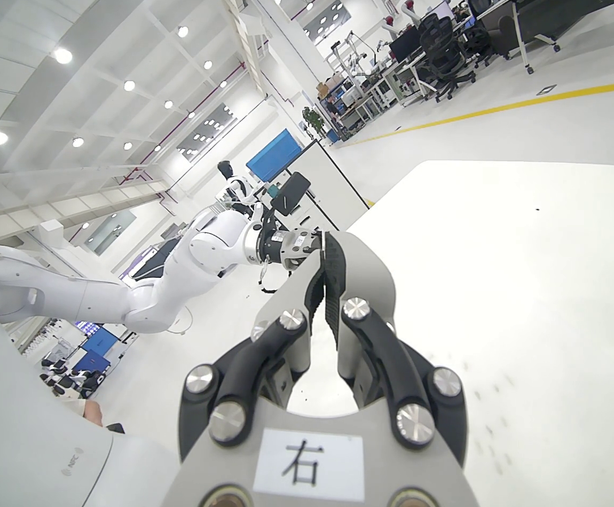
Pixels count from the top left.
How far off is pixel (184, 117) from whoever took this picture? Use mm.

approximately 5760 millimeters

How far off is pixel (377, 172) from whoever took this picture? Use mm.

approximately 3395 millimeters

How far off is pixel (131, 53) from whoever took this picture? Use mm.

approximately 3576 millimeters

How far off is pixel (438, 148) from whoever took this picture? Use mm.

approximately 2563 millimeters

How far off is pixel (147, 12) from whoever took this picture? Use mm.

approximately 3111 millimeters

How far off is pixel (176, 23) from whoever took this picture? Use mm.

approximately 3665 millimeters

